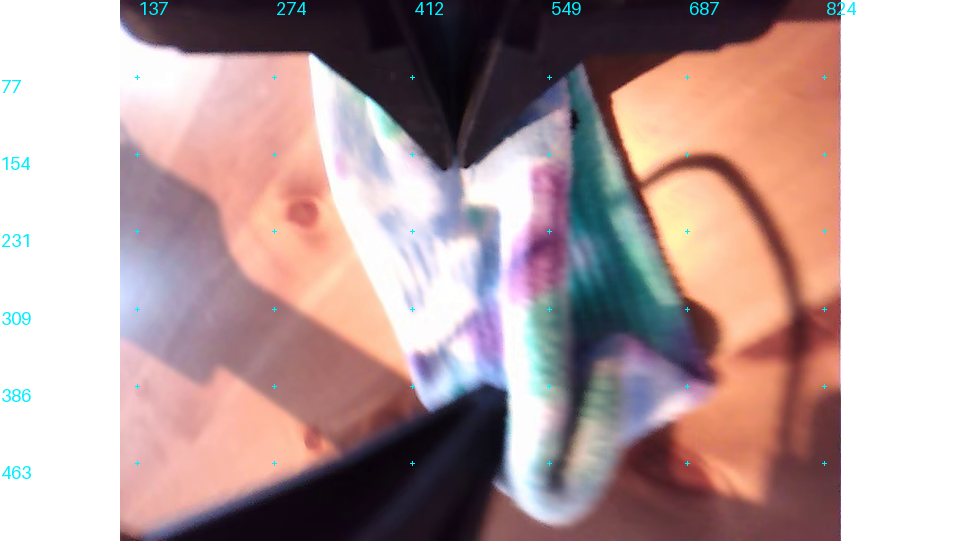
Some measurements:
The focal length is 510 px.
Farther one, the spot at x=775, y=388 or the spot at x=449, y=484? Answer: spot at x=775, y=388
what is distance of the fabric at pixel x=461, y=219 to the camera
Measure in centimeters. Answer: 13.8
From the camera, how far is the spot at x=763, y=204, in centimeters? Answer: 12.5
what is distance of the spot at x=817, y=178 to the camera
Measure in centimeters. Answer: 11.8
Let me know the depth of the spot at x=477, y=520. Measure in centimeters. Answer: 11.6
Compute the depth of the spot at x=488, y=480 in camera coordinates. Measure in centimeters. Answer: 11.9
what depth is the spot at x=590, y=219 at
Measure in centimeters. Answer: 13.4
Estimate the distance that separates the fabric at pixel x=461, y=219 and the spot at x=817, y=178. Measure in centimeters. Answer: 8.5
